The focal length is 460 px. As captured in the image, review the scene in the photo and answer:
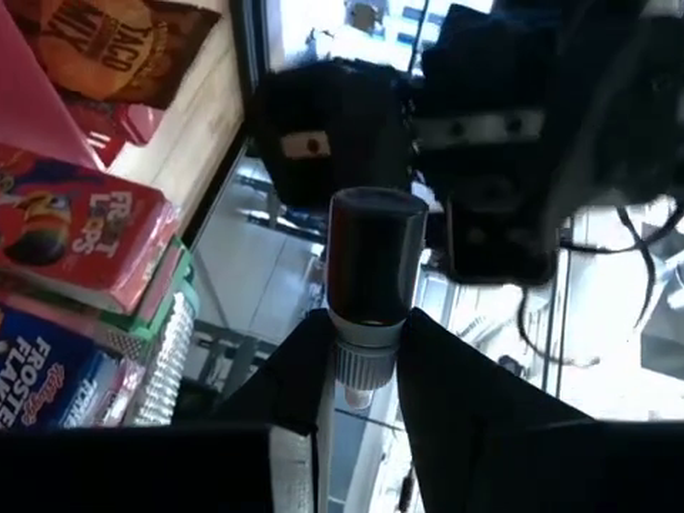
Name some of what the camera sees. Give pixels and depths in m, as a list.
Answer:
- dark cap (372, 285): 0.088 m

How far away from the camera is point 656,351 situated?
317.2 cm

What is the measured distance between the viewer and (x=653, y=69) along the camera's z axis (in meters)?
0.13

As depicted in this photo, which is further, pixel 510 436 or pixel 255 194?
pixel 255 194

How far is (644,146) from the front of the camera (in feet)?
0.45

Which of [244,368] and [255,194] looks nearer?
[244,368]

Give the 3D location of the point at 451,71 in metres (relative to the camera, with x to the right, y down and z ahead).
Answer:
(0.039, -0.067, 0.168)

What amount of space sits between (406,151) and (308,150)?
0.05 meters

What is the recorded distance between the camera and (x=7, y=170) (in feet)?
0.89

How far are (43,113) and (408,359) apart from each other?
0.27 m

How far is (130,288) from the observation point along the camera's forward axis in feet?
0.89

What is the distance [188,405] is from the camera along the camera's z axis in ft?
9.07

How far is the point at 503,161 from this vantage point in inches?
7.02

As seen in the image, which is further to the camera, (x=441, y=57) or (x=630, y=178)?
(x=441, y=57)

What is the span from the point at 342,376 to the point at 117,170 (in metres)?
0.41

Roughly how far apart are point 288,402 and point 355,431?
11.751ft

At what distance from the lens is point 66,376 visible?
0.24 meters

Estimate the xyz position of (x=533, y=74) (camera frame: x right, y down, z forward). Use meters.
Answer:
(0.066, -0.062, 0.159)
